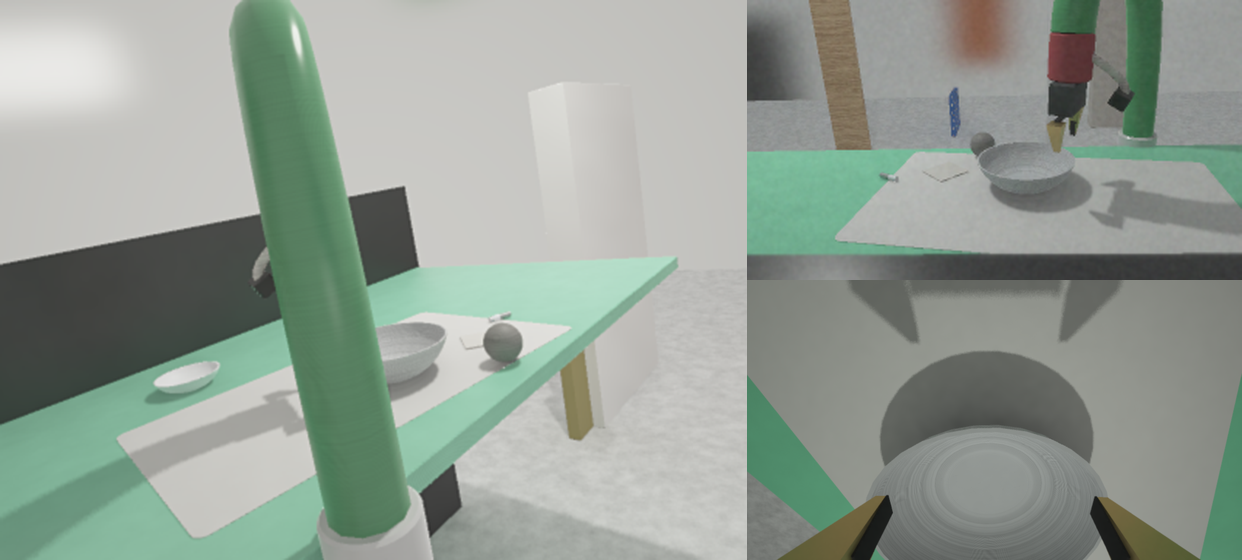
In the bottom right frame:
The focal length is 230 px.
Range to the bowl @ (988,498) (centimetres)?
Maybe 22.5 centimetres.

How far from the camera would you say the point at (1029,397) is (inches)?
The depth is 7.1 inches.

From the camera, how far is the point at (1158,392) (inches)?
Looks like 7.2 inches.

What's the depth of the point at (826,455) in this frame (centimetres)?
The camera is 20.1 centimetres from the point at (826,455).

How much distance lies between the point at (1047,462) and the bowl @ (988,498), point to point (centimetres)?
Around 7.2 centimetres, point to point.

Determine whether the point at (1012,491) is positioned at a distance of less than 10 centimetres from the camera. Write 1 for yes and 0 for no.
0

